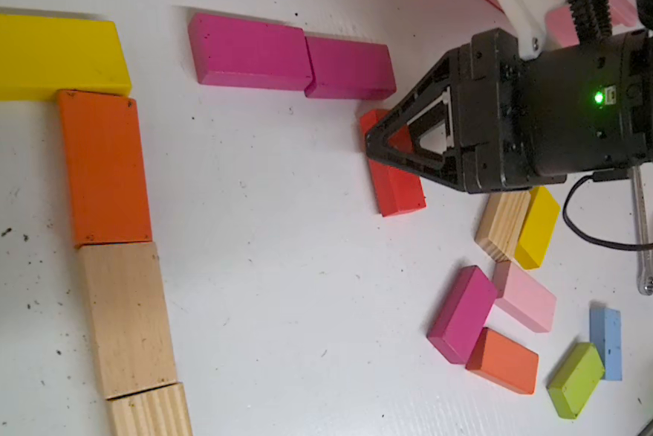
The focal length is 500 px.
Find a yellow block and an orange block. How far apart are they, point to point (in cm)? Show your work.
Yellow block: at (24, 58), depth ≈ 19.7 cm
Orange block: at (109, 207), depth ≈ 20.9 cm
Offset in the image plane ≈ 6.0 cm
Depth offset = 20.9 - 19.7 = 1.2 cm
Straight-line distance = √(offset in the image plane² + depth offset²) = √(6.0² + 1.2²) = 6.1 cm
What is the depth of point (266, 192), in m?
0.269
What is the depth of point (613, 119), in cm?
23.2
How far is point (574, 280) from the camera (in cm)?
43.6
